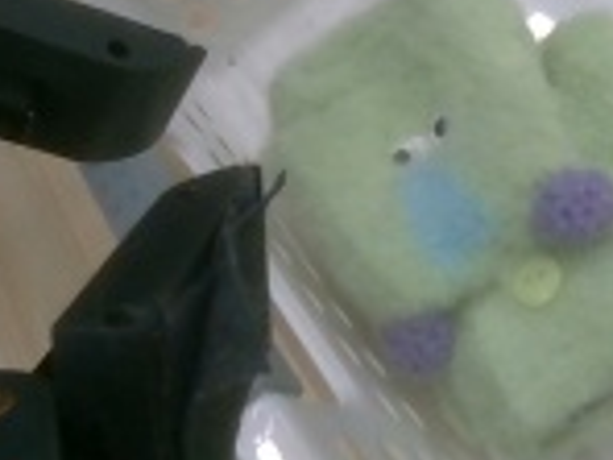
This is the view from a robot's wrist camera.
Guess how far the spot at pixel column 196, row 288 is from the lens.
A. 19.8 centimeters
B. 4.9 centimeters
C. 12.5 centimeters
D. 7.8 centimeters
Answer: D.
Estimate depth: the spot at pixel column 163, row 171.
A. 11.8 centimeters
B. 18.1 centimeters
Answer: B.
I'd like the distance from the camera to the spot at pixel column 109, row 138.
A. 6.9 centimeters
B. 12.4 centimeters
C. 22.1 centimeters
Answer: B.
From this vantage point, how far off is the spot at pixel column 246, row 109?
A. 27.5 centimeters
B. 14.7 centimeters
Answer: A.
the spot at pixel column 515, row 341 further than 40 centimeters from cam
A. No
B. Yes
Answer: A.
